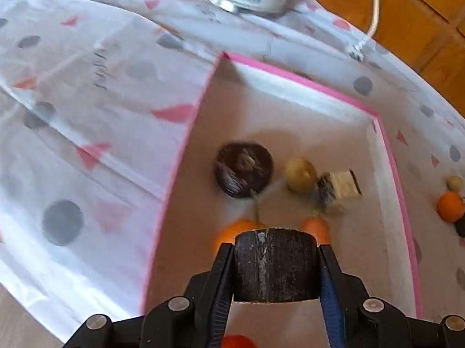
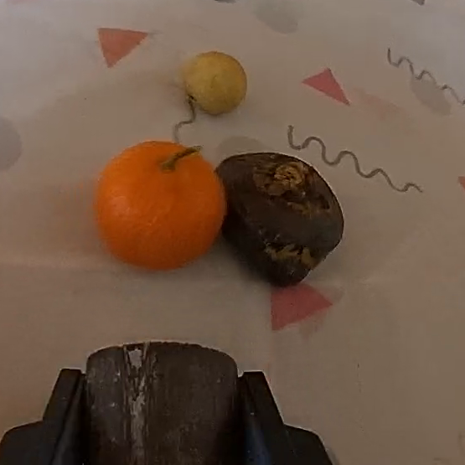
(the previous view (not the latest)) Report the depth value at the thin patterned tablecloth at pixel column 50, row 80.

about 0.184 meters

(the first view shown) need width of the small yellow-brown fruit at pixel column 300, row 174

about 0.025 meters

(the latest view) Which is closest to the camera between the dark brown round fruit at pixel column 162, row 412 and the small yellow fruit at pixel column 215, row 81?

the dark brown round fruit

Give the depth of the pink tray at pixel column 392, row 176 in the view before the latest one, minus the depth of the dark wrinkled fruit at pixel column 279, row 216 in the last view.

0.092 meters

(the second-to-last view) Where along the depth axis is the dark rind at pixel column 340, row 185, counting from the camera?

about 0.208 meters

